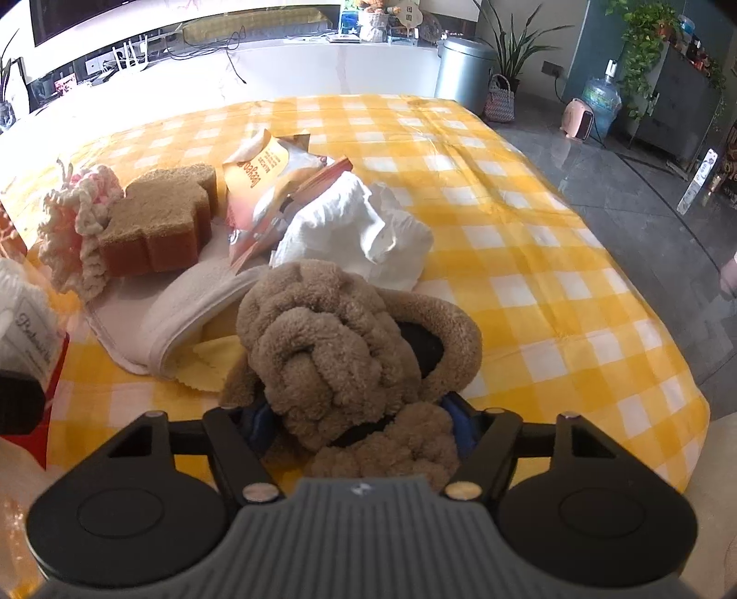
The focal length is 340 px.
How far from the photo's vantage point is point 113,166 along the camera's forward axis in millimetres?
297

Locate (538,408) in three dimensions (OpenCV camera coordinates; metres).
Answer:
(0.099, 0.056, 0.173)

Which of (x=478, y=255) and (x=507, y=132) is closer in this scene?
(x=478, y=255)

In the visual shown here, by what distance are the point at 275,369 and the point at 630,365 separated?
237mm

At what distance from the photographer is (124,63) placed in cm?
105.4

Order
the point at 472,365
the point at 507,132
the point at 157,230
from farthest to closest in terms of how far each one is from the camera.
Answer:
the point at 507,132, the point at 157,230, the point at 472,365

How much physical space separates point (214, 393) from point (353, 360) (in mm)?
97

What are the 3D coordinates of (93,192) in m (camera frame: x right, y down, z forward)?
(-0.168, -0.073, 0.157)

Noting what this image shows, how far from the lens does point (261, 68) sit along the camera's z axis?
3.880ft

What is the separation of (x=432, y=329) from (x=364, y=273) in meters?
0.06

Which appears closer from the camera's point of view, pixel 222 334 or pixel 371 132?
pixel 222 334

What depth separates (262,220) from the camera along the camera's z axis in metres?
0.18

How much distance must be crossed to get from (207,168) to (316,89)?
1414 millimetres

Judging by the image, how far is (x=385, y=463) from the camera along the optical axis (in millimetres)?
100

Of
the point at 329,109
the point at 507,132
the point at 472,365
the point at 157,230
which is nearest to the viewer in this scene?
the point at 472,365

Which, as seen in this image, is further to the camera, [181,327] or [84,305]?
[84,305]

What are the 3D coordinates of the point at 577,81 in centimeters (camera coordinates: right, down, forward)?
(142.3, -152.5, 158.9)

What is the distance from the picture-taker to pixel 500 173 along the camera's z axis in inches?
12.70

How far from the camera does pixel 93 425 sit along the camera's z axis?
14.3 cm

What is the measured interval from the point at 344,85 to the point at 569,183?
106.6 cm

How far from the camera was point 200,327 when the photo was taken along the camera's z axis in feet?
0.56

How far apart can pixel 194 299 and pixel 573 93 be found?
257.5cm

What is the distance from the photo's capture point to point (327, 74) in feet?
4.19
